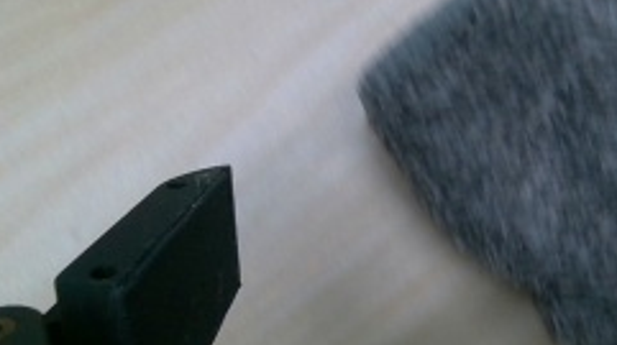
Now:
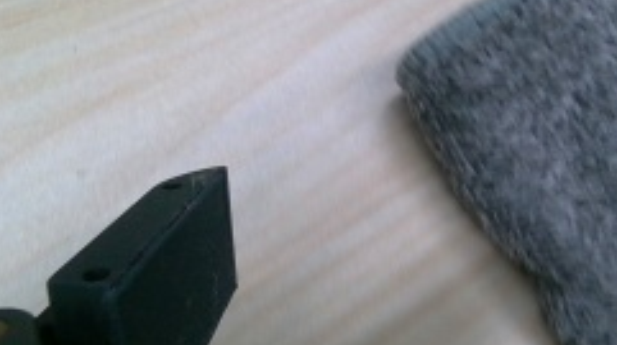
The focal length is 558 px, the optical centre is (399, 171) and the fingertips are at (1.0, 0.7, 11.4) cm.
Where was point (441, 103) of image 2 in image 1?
[398, 129]
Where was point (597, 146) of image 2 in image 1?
[587, 148]
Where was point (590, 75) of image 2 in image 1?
[571, 71]
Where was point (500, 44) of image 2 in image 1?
[453, 54]
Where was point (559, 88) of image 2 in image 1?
[535, 89]
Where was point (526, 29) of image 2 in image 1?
[481, 32]
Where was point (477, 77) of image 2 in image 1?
[431, 96]
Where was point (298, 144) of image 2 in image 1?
[274, 183]
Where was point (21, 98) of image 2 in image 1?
[21, 168]
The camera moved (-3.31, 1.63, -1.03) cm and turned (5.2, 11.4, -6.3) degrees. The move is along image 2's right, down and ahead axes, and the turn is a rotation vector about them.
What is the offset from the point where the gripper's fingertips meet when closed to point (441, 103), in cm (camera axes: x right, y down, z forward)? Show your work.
In image 1: (398, 129)
Lens distortion: small
Without the rotation = (398, 129) rotated by (-5.2, -11.4, 6.3) degrees = (288, 173)
Parallax in x = 288 - 441 = -153 px
Pixels from centre = 288 - 399 = -111 px
Depth = (focal length * move right - pixels from centre * move ahead) / parallax = (558 * (-3.31) - (-111) * (-1.03)) / (-153) = (-1846.98 - 114.33) / (-153) = -1961.31 / (-153) = 12.8 cm
Right of the camera = (x - centre x) * depth / focal length = (441 - 399) * 12.8 / 558 = 1.0 cm
Down from the camera = (y - centre y) * depth / focal length = (103 - 171) * 12.8 / 558 = -1.6 cm
From the fingertips = (right, down, depth) - fingertips = (1.0, -1.6, 12.8) - (1.0, 0.7, 11.4) = (0.0, -2.3, 1.4) cm
Between the fingers? no
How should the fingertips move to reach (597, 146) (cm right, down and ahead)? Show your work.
In image 1: (587, 148)
Lens distortion: small
Without the rotation = (587, 148) rotated by (-5.2, -11.4, 6.3) degrees = (469, 213)
Parallax in x = 469 - 597 = -128 px
Pixels from centre = 469 - 399 = 70 px
Depth = (focal length * move right - pixels from centre * move ahead) / parallax = (558 * (-3.31) - 70 * (-1.03)) / (-128) = (-1846.98 - (-72.1)) / (-128) = -1774.88 / (-128) = 13.9 cm
Right of the camera = (x - centre x) * depth / focal length = (597 - 399) * 13.9 / 558 = 4.9 cm
Down from the camera = (y - centre y) * depth / focal length = (146 - 171) * 13.9 / 558 = -0.6 cm
From the fingertips = (right, down, depth) - fingertips = (4.9, -0.6, 13.9) - (1.0, 0.7, 11.4) = (3.9, -1.3, 2.5) cm
Between the fingers? no
